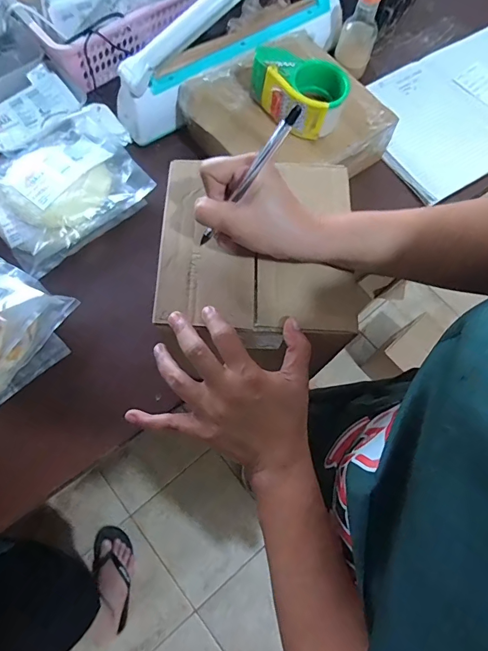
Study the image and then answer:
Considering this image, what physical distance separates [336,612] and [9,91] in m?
0.833

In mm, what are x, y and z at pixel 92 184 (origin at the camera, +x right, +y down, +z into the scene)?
(-222, -205, 591)

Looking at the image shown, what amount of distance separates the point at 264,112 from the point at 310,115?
8.2 centimetres

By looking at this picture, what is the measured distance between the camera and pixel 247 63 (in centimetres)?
61.7

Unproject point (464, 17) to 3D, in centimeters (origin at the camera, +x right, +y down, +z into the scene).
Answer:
(41.8, -58.3, 79.7)

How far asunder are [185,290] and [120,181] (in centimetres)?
34.2

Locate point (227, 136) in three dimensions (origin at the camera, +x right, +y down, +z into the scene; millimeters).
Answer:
(-24, -273, 592)

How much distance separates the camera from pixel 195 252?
370mm

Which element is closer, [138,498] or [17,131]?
[17,131]

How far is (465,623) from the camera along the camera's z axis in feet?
0.547

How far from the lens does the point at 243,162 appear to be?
1.025 feet

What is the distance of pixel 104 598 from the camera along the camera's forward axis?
0.995 m

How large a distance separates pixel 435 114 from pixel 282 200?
54.2 centimetres

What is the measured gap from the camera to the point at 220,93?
0.606 m

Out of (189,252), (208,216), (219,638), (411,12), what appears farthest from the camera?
(219,638)

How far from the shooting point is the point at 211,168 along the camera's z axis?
31.5cm

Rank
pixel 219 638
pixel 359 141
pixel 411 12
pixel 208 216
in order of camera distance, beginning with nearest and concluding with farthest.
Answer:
pixel 208 216, pixel 359 141, pixel 411 12, pixel 219 638

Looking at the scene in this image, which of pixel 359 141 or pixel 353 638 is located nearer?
pixel 353 638

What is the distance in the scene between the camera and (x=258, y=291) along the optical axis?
364 millimetres

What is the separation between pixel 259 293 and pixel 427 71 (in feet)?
2.070

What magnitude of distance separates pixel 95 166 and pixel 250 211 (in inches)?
15.85

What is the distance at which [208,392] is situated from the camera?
0.316m

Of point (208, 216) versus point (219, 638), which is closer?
point (208, 216)
